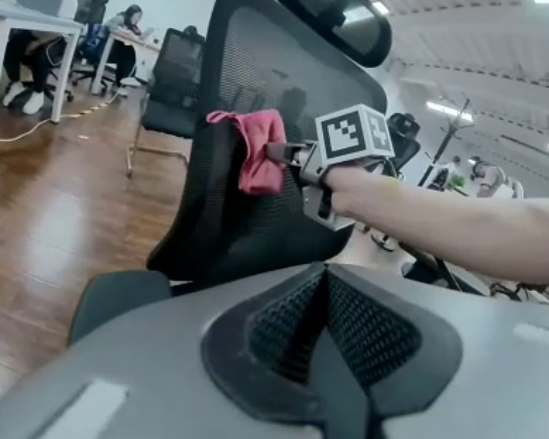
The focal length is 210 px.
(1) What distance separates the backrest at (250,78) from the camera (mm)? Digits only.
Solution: 314
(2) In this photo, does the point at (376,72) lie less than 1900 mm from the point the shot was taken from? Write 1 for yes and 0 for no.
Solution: 0
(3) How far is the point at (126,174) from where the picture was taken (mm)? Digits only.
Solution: 1243
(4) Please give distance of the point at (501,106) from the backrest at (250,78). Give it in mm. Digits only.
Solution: 4984
